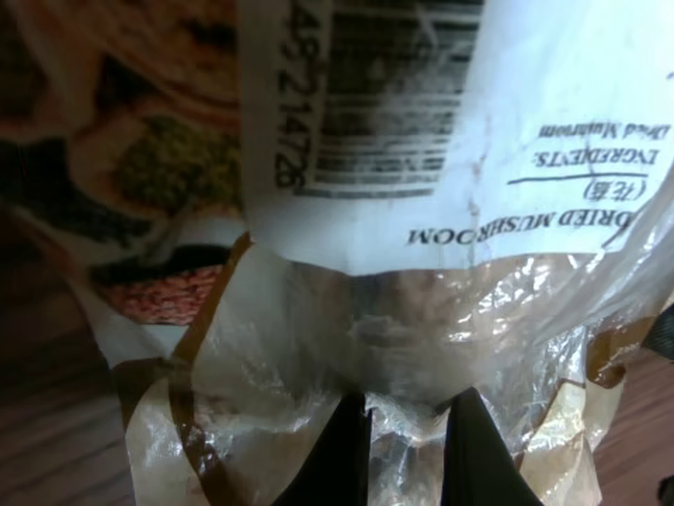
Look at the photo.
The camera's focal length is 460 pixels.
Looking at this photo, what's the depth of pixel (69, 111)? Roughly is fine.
5 centimeters.
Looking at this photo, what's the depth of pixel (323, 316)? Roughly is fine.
8 centimeters.
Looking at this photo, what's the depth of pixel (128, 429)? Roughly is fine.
8 centimeters.
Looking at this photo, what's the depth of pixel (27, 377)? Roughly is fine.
8 centimeters.
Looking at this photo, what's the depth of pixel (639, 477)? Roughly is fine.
20 centimeters.
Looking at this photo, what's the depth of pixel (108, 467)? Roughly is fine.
9 centimeters.
